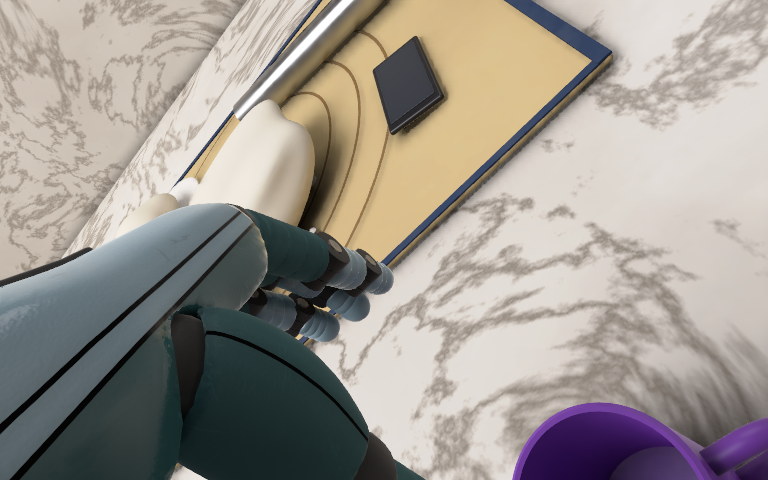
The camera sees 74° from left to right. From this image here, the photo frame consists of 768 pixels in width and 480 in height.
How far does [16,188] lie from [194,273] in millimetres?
1972

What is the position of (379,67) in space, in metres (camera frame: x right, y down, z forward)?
(-0.006, -0.227, 0.669)

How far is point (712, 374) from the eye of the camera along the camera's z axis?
29.0 cm

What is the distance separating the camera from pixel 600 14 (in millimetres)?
467

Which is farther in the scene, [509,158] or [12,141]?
[12,141]

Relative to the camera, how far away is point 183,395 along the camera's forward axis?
0.074 m

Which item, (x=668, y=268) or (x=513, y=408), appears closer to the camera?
(x=668, y=268)

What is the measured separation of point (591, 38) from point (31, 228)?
193.9 cm

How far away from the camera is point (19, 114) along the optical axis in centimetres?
152.2

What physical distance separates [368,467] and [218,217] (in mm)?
58

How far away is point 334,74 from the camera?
80.4cm

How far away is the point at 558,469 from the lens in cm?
26.6

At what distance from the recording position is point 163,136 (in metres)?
1.514

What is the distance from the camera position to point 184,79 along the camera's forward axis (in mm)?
1582

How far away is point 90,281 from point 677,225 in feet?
1.173

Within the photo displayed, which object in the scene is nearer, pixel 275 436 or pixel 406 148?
pixel 275 436

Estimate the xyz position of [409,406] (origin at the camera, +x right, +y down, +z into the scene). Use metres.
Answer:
(0.022, 0.143, 0.435)

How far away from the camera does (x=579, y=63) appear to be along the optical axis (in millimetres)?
446

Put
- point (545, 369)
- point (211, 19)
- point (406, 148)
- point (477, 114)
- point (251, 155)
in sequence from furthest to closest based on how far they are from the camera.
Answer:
point (211, 19), point (251, 155), point (406, 148), point (477, 114), point (545, 369)

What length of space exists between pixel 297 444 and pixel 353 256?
0.087 m

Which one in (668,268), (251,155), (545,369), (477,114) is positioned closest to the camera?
(668,268)

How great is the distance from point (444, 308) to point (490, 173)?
0.134 metres

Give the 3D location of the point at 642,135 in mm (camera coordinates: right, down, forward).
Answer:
(196, -79, 385)
